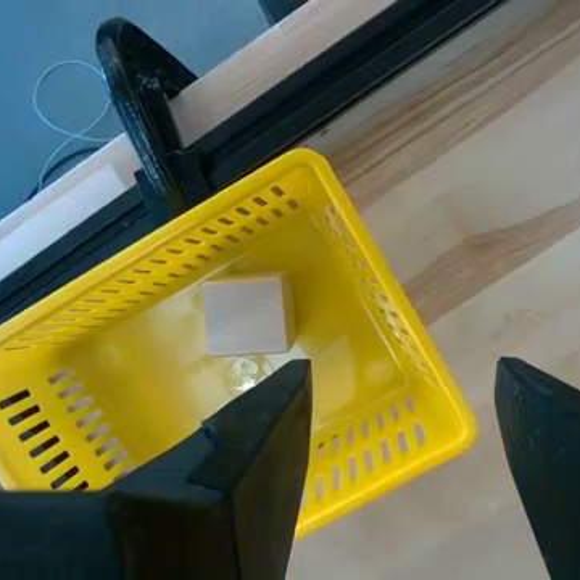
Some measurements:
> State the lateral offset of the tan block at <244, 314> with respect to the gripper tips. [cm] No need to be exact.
5 centimetres to the left.
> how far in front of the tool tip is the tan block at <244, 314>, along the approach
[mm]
That'd be 83 millimetres.
